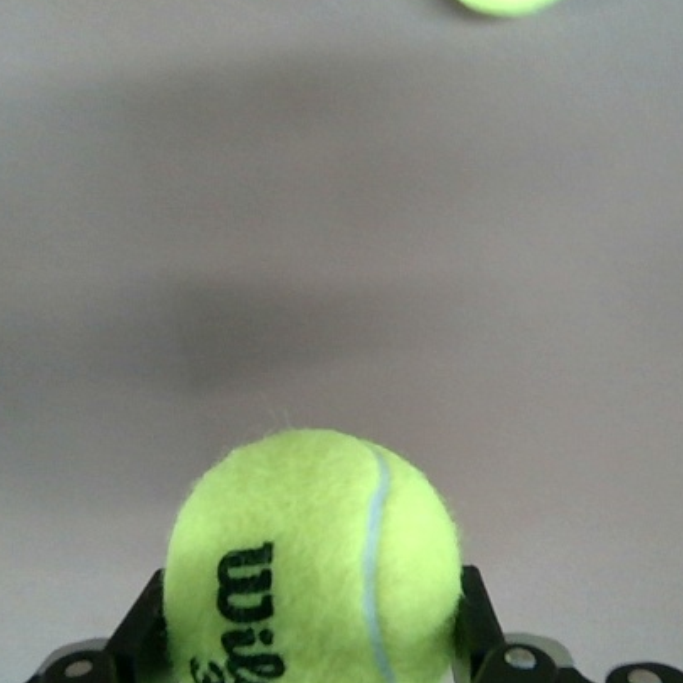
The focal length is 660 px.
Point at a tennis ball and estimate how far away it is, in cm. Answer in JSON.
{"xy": [312, 572], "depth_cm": 11.2}
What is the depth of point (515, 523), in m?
0.409
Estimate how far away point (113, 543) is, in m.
0.447
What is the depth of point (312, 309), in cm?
35.2
